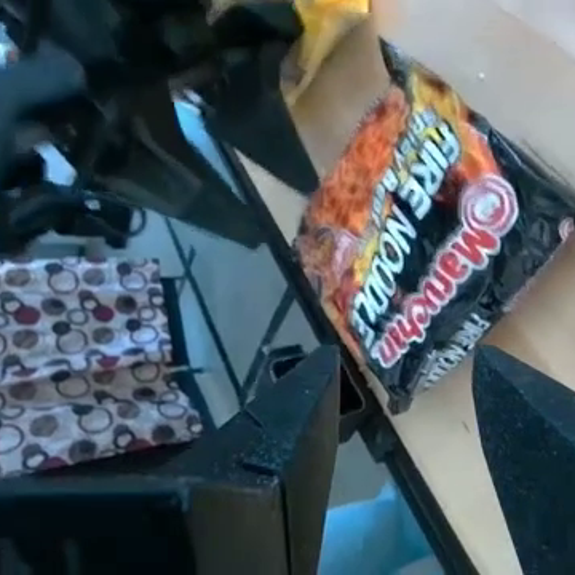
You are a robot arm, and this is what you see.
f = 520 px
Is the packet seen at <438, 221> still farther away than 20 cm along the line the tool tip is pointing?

No.

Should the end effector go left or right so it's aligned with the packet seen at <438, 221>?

right

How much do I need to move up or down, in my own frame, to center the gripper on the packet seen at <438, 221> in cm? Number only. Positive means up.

+0.7

